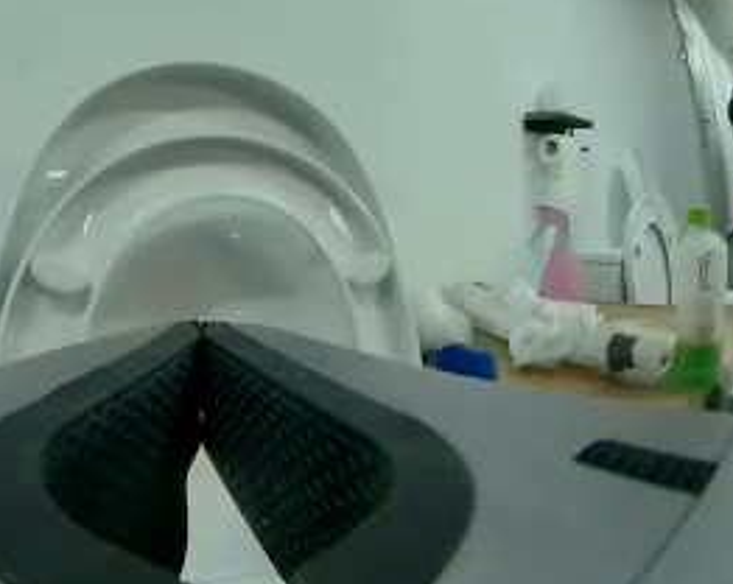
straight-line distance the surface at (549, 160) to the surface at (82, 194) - 135 centimeters
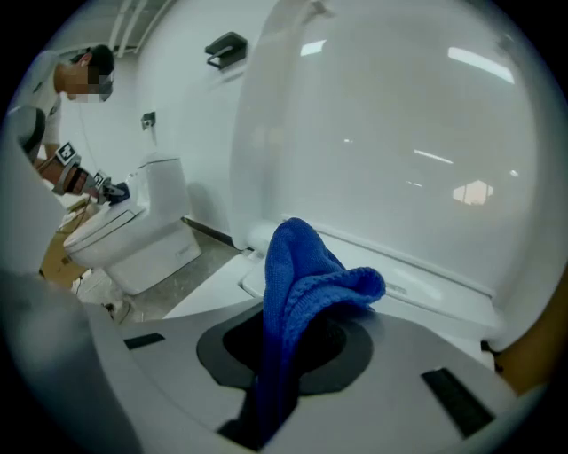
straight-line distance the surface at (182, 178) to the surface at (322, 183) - 79 centimeters
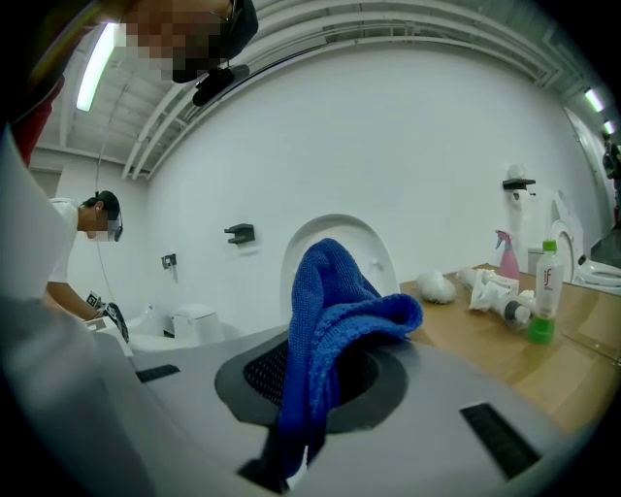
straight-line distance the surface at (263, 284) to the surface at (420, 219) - 99 centimeters
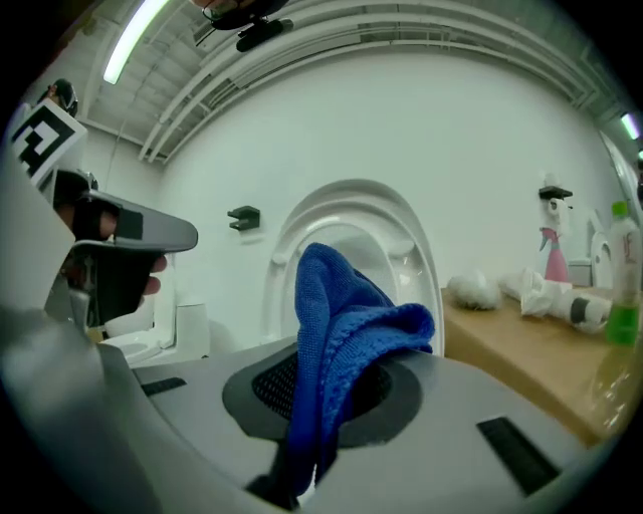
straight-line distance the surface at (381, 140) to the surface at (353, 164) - 21 centimeters
